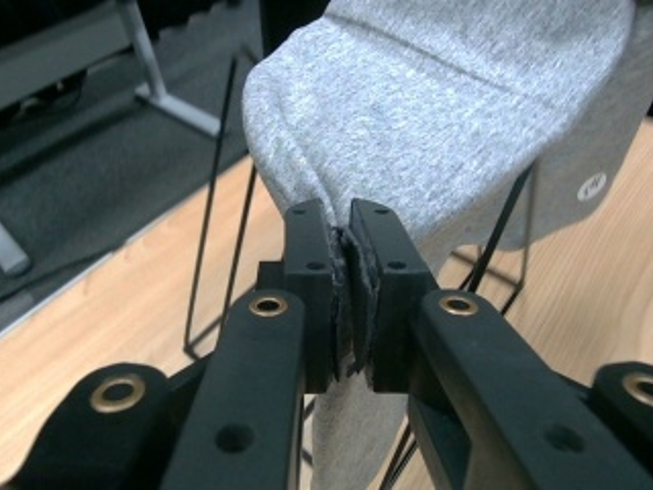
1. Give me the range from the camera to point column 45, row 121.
About 166.7 centimetres.
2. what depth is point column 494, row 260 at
About 35.1 centimetres.
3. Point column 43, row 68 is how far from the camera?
About 132.6 centimetres.
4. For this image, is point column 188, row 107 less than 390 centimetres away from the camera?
Yes.
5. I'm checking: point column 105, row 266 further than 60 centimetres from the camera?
No.
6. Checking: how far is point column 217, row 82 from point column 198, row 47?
About 35.7 centimetres.
